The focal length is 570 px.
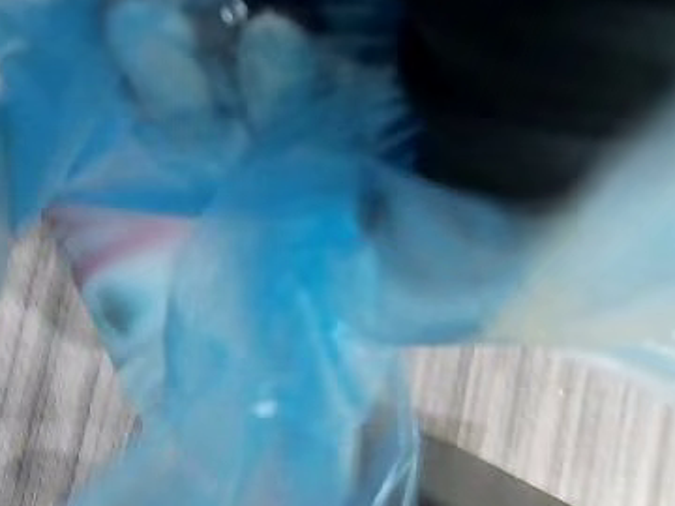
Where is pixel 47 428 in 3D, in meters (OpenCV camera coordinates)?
(-0.286, 0.173, 0.585)

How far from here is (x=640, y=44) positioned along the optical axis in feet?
0.18

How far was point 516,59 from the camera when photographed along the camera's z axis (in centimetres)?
6.2

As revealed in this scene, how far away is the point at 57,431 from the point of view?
0.59 meters

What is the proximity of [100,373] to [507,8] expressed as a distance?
0.62 metres

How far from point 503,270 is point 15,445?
0.62 metres

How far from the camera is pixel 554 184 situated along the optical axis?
7.3 centimetres

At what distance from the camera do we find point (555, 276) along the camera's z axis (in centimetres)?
8.7

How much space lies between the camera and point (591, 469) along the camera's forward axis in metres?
0.99

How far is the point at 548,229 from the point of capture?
0.260 ft

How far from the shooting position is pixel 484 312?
3.71 inches

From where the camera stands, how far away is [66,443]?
0.59 m

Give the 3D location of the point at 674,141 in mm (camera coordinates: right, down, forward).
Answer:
(41, -14, 67)

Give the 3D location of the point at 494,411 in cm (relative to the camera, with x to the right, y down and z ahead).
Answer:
(23.6, 23.6, 85.7)
